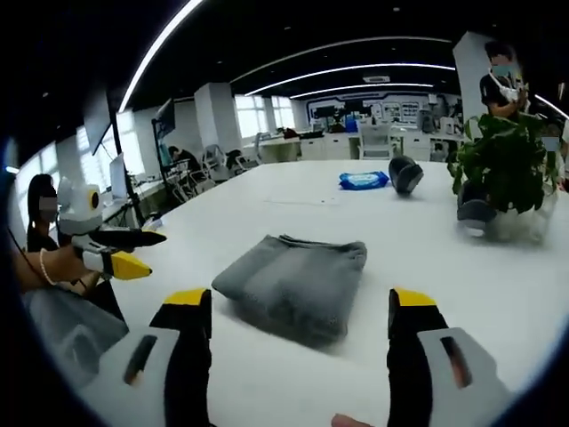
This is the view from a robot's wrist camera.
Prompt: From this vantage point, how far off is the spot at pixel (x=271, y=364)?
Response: The spot at pixel (x=271, y=364) has a depth from the camera of 0.17 m.

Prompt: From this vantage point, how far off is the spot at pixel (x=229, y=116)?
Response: The spot at pixel (x=229, y=116) has a depth from the camera of 4.42 m.

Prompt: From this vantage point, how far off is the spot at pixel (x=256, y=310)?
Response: The spot at pixel (x=256, y=310) has a depth from the camera of 0.22 m.

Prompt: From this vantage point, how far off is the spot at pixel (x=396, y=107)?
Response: The spot at pixel (x=396, y=107) has a depth from the camera of 4.82 m.

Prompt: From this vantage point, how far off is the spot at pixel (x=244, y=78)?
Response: The spot at pixel (x=244, y=78) has a depth from the camera of 4.30 m.

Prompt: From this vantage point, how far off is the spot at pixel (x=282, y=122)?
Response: The spot at pixel (x=282, y=122) has a depth from the camera of 6.20 m.

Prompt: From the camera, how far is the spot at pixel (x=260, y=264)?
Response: The spot at pixel (x=260, y=264) sits 0.28 m from the camera.

